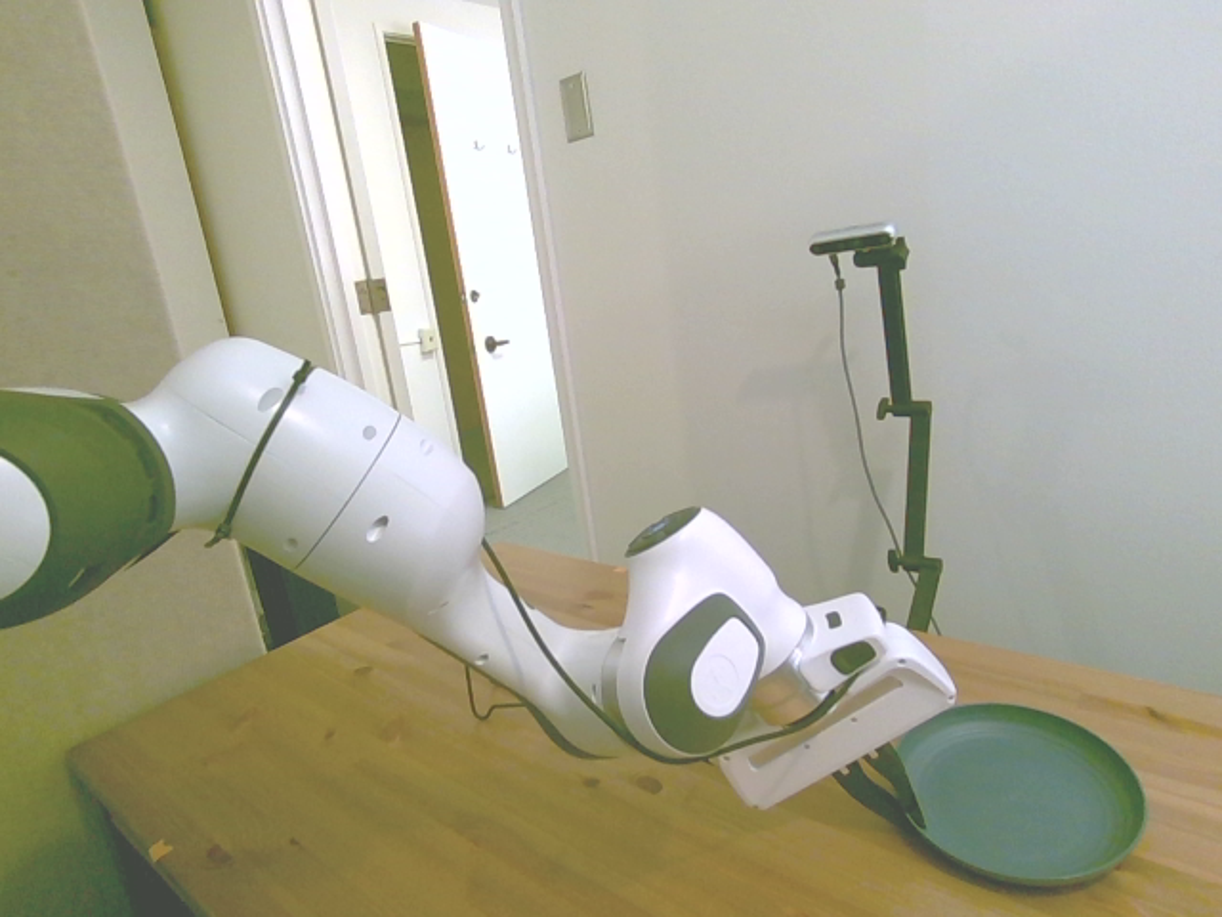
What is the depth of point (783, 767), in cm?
60.6
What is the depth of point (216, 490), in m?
0.390
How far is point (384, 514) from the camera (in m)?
0.403
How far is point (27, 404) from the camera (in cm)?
32.3
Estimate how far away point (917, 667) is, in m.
0.558
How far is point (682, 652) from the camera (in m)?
0.485
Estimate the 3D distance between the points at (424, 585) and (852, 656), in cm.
31.6
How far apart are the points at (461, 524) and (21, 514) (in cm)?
20.0
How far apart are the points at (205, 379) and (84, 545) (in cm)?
10.1
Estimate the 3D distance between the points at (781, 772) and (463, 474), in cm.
37.0
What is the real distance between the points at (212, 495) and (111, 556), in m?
0.055
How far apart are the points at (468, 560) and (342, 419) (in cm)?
11.5
